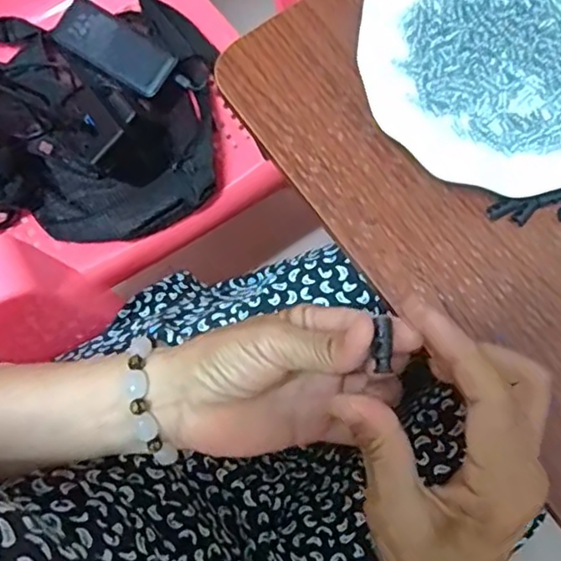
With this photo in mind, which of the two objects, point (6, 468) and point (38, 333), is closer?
point (6, 468)

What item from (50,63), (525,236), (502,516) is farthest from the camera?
(50,63)

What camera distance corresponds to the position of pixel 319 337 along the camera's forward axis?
28.7 centimetres

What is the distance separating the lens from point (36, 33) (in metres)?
0.69

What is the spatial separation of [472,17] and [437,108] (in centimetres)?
6.6

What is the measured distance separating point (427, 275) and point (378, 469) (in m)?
0.15

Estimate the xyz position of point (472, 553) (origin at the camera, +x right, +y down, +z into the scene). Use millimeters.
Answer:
(77, 110, 243)

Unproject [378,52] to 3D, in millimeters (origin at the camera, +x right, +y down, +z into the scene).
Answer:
(63, -146, 394)

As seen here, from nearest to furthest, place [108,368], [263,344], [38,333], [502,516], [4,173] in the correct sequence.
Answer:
1. [502,516]
2. [263,344]
3. [108,368]
4. [38,333]
5. [4,173]

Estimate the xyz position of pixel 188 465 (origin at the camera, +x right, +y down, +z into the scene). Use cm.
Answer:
(-6.7, 13.7, 46.0)

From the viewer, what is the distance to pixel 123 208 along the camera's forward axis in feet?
2.00

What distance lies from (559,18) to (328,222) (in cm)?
20.2

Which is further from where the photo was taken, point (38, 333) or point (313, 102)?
point (38, 333)

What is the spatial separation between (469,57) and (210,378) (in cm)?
26.6

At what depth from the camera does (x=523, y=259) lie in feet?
1.25

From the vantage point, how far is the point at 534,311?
376 mm

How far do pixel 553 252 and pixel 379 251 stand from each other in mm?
110

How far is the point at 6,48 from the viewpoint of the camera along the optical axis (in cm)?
68.6

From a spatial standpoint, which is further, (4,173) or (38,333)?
(4,173)

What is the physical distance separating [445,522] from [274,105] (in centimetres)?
27.6

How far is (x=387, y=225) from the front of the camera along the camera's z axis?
15.26 inches

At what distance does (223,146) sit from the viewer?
64.6cm

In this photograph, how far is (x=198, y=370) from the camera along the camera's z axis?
11.70 inches
